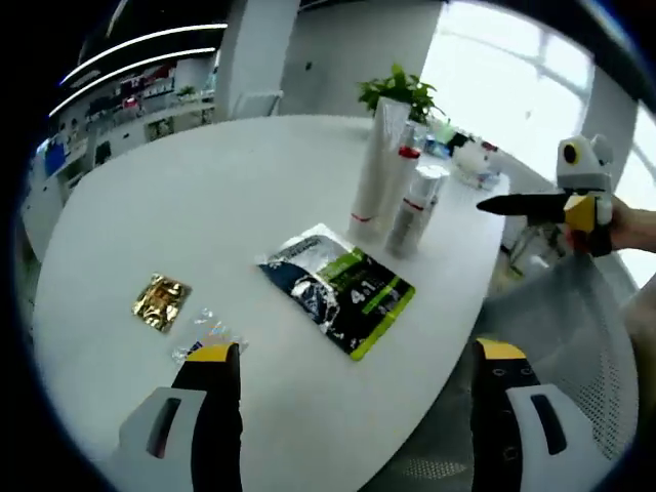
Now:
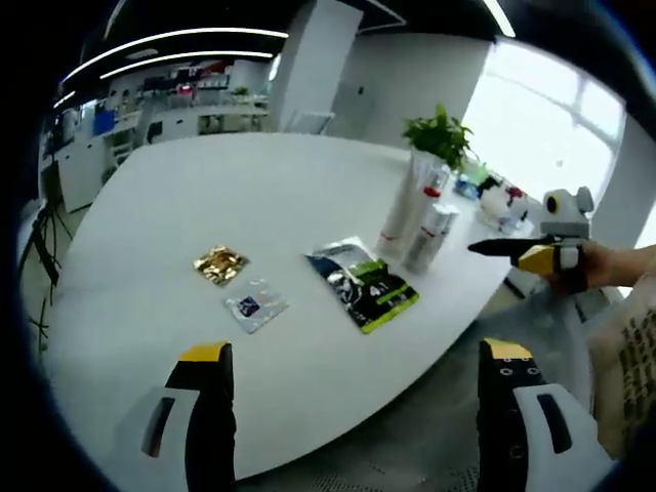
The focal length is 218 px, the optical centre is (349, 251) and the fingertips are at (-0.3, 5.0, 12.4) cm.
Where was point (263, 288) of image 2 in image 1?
[212, 325]
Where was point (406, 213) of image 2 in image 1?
[380, 184]
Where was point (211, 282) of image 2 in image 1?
[153, 328]
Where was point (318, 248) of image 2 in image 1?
[274, 251]
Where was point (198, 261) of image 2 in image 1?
[137, 304]
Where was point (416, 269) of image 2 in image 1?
[404, 253]
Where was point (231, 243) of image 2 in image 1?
[169, 269]
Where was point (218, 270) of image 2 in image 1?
[158, 310]
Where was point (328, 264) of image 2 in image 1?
[290, 272]
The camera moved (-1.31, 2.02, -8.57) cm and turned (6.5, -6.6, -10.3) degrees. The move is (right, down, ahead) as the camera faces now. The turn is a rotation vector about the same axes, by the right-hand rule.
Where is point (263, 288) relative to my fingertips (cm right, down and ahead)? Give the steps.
In image 1: (212, 325)
Lens distortion: too large to triangulate
Depth ≈ 26.2 cm
Right of the camera ≈ -11.0 cm
Down from the camera ≈ 4.7 cm
Offset = (right, down, depth) − fingertips = (-11.0, 4.7, 26.2) − (-0.3, 5.0, 12.4) = (-10.7, -0.3, 13.8) cm
Is that point where the fingertips would close? no
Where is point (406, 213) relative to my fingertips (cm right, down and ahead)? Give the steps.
In image 1: (380, 184)
Lens distortion: small
Corrected for the turn = (380, 184) rotated by (-6.5, 6.6, 10.3) degrees = (414, 218)
Disparity in x = 414 − 406 = 8 px, too small to triangulate
Depth ≈ 34.3 cm
Right of the camera ≈ 9.4 cm
Down from the camera ≈ -6.2 cm
Offset = (right, down, depth) − fingertips = (9.4, -6.2, 34.3) − (-0.3, 5.0, 12.4) = (9.7, -11.2, 21.9) cm
Is that point where the fingertips would close? no
